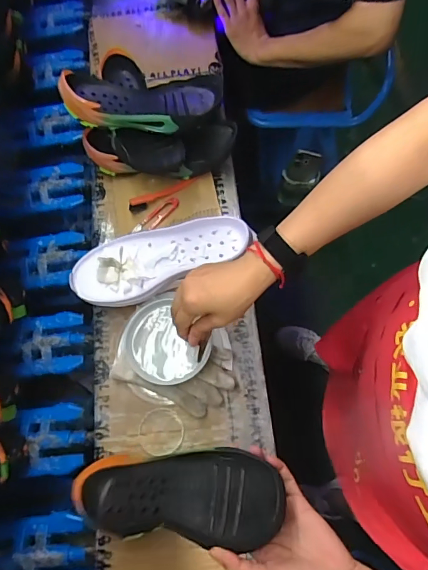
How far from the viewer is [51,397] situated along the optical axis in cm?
79.3

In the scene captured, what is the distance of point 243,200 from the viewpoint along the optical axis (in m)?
1.26

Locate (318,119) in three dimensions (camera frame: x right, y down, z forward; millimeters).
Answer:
(254, -401, 984)

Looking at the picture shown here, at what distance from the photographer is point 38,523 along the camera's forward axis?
56.2 centimetres

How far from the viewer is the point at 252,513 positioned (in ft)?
1.33

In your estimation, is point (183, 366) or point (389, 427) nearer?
point (389, 427)

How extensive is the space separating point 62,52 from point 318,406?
1121mm

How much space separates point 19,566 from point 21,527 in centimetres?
4.4

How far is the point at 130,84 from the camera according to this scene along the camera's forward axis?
0.68m

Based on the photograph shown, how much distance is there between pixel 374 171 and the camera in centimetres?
38.4

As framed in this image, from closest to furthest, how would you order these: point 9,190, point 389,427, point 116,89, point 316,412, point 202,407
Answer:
point 389,427 → point 202,407 → point 116,89 → point 9,190 → point 316,412

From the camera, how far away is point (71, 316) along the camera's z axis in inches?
25.75

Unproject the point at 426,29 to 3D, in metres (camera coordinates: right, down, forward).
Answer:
(0.429, -0.515, 0.813)

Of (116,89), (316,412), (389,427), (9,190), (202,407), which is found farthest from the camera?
(316,412)

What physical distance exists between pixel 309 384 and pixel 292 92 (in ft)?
2.66

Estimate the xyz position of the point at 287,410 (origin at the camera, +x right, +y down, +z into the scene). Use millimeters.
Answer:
(220, 375, 1237)

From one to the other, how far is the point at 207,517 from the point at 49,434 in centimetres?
28.5

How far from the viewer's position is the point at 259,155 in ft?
3.67

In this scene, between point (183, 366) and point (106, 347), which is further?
point (106, 347)

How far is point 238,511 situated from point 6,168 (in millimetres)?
677

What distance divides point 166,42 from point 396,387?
2.425 ft

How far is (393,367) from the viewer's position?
41.9 cm

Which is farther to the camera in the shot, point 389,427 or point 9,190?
point 9,190
